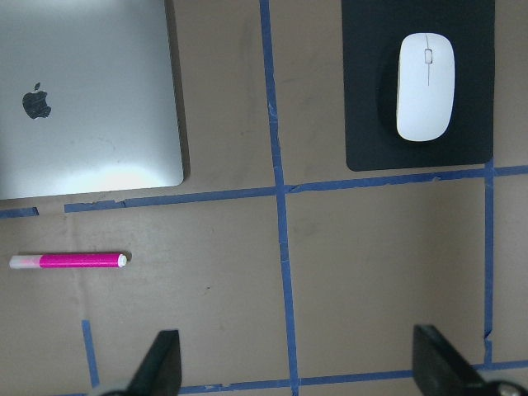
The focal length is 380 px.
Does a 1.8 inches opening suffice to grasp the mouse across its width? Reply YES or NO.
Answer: NO
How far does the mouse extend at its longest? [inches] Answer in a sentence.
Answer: It measures roughly 4.4 inches.
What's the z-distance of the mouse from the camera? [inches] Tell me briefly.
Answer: Roughly 15.5 inches from the viewpoint.
